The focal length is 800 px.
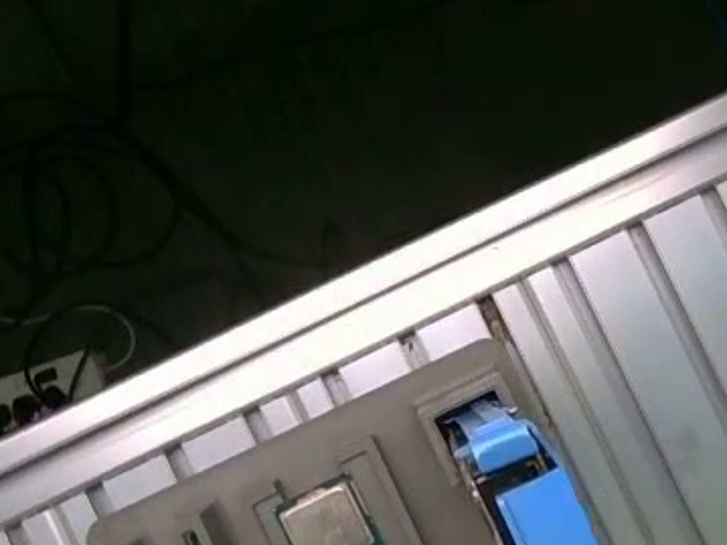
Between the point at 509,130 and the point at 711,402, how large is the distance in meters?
0.885

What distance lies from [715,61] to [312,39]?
61.8cm

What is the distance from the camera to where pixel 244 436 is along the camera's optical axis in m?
0.373

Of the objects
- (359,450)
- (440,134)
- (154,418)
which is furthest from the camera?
(440,134)

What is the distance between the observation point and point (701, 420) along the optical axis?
1.179 feet

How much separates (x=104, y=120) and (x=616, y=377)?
1.051m

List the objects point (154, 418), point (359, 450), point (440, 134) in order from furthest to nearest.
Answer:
point (440, 134) > point (154, 418) > point (359, 450)

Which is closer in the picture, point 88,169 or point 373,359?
point 373,359

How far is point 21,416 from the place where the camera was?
1.221 m

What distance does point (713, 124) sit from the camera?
1.202 feet

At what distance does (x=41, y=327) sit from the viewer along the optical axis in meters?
1.241

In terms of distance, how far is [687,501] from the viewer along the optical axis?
1.172ft

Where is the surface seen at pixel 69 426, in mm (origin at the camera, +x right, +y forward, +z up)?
(-133, 381, -70)

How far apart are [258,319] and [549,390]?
0.456 ft

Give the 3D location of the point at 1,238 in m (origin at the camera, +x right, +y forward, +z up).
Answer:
(-0.533, 1.256, 0.050)

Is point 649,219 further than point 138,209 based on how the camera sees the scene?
No

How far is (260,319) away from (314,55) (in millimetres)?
918

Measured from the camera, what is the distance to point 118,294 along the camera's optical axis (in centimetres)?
123.2

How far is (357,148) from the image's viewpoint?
3.984 feet

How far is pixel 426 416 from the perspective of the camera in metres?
0.327

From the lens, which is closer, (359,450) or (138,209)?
(359,450)

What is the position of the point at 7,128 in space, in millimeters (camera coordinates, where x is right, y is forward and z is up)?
(-526, 1263, 214)

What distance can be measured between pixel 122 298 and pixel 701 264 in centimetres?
100.8
